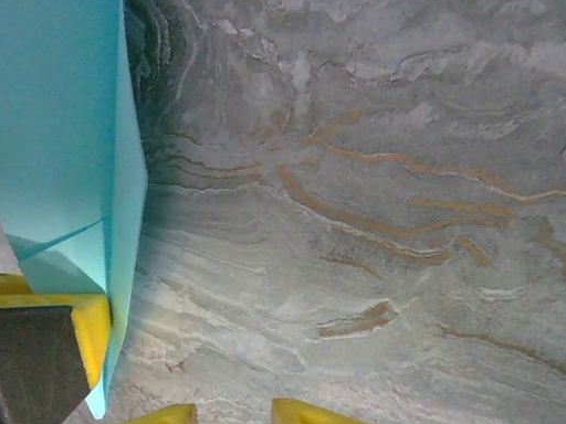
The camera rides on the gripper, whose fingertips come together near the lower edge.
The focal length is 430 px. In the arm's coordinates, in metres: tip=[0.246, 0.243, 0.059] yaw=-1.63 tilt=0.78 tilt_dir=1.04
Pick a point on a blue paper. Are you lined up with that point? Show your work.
Blue paper: pixel (28, 70)
Spot straight below the gripper: (335, 364)
Gap right in the image ≈ -0.091 m
Gap up in the image ≈ 0.094 m
Image right, in the arm's axes = (cos(yaw), sin(yaw)) = (cos(-1.63), sin(-1.63)) = (-0.059, -0.998)
Image up, in the arm's axes = (-sin(yaw), cos(yaw)) = (0.998, -0.059)
Move = gap right × image right + gap up × image up = -0.091 × (-0.059, -0.998) + 0.094 × (0.998, -0.059) = (0.099, 0.085) m
Goal = tip + move = (0.246, 0.243) + (0.099, 0.085) = (0.345, 0.328) m
Distance to move = √(0.099² + 0.085²) = 0.130 m
Lined up (within 0.02 m)? 0.130 ≥ 0.02, so no
